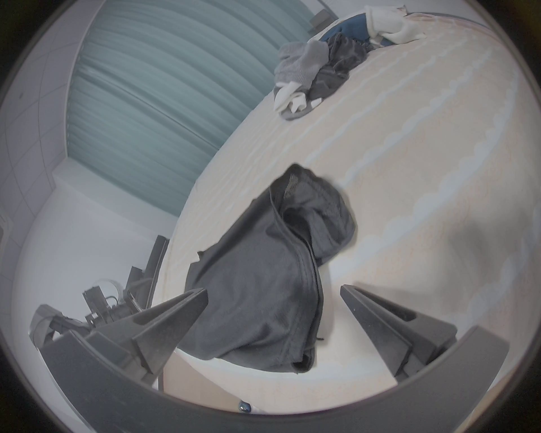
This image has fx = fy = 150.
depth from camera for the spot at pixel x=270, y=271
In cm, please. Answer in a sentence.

The z-distance from the camera to the spot at pixel x=270, y=271 is 14.5 centimeters.

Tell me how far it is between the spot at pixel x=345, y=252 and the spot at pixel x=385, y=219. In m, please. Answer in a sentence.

The distance of the spot at pixel x=345, y=252 from the spot at pixel x=385, y=219 is about 0.042 meters.

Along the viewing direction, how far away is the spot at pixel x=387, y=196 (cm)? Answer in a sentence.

The estimated depth of the spot at pixel x=387, y=196 from the camera is 10.2 centimeters.

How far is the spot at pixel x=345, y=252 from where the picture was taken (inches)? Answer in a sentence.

The distance between the lens and the spot at pixel x=345, y=252 is 4.4 inches.

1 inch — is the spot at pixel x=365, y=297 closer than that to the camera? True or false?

false

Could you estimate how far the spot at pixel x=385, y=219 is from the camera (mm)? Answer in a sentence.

From the lens, the spot at pixel x=385, y=219 is about 97 millimeters away.

